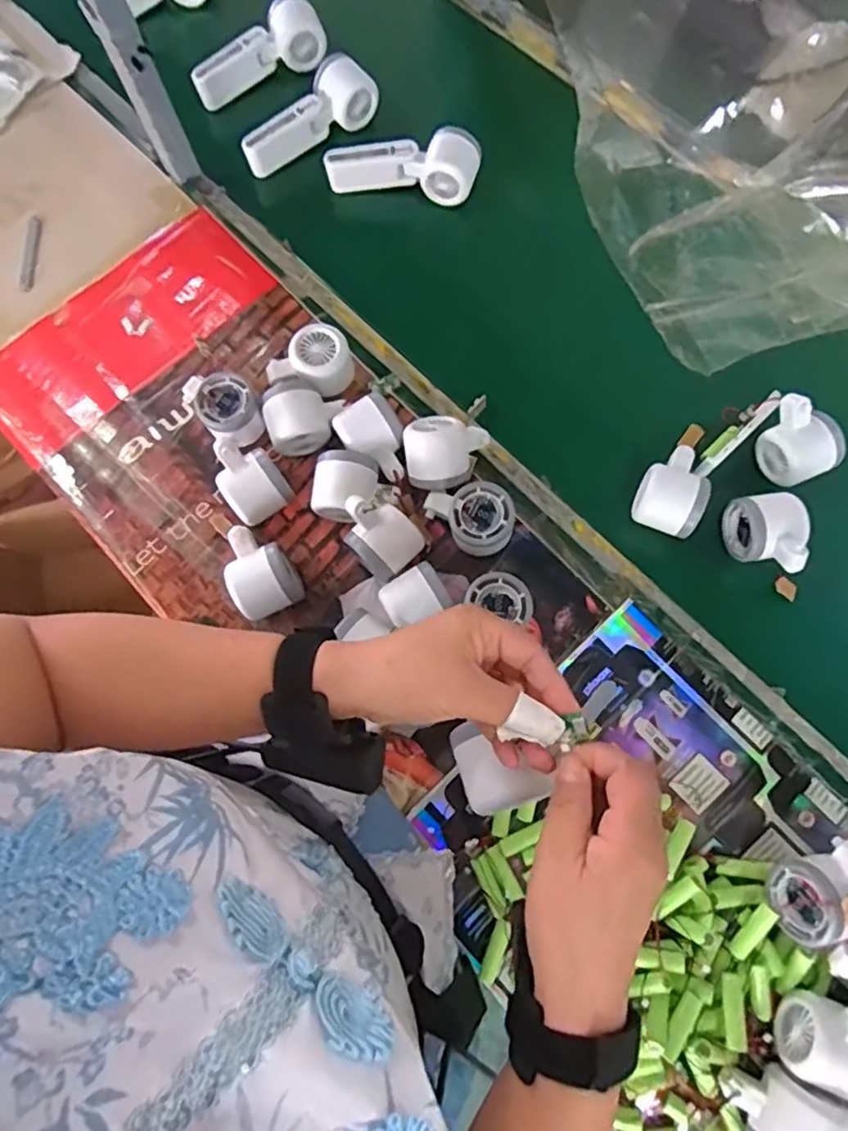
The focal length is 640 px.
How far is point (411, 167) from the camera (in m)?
0.70
